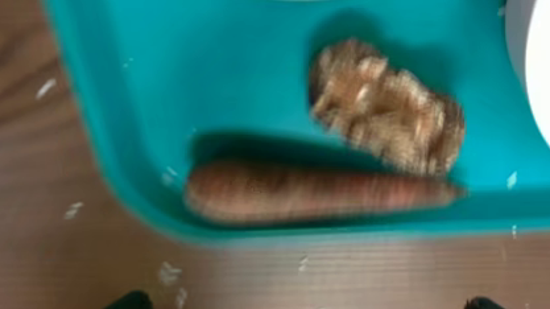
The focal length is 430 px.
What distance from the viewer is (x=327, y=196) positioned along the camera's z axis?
18.9 cm

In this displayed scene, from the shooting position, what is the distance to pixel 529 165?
19.4cm

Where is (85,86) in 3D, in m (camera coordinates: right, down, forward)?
(-0.076, -0.027, 0.178)

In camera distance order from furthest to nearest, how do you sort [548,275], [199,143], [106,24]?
1. [548,275]
2. [199,143]
3. [106,24]

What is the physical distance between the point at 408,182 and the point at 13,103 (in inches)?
7.21

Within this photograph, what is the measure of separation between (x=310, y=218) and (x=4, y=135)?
15.0cm

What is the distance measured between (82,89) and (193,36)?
0.049m

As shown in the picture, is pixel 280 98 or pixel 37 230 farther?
pixel 37 230

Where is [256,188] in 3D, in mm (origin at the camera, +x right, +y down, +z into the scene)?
(-8, 15, 188)

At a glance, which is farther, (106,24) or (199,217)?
(199,217)

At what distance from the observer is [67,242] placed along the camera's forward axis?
242 mm

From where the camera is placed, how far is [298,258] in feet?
0.770

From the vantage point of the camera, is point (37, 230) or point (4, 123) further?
point (37, 230)

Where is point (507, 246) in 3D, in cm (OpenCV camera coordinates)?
(12.5, 4.9, 21.9)

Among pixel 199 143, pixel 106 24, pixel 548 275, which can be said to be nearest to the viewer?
pixel 106 24

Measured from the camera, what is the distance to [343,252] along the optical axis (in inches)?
9.07

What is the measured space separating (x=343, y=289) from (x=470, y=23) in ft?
0.513

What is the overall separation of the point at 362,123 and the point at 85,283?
7.43 inches

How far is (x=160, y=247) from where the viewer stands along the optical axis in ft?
0.783

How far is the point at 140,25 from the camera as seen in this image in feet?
0.593

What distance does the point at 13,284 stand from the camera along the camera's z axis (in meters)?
0.260

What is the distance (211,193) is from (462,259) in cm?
14.1

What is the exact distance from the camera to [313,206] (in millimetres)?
189
